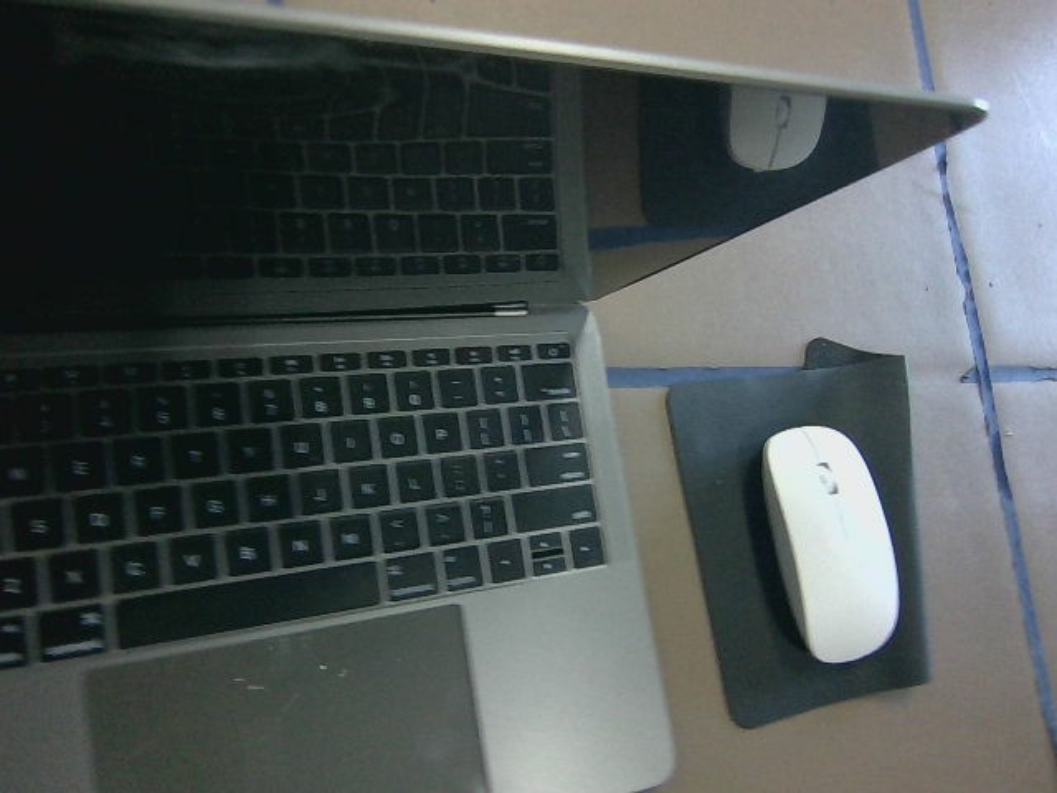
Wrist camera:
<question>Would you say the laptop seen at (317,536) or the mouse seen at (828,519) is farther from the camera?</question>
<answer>Farther: the mouse</answer>
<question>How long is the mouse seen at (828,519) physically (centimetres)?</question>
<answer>It's about 11.2 cm long.</answer>
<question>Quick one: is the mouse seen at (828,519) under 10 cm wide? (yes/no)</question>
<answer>yes</answer>
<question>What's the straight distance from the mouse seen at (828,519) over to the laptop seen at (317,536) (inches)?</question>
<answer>Best guess: 9.1 in.</answer>
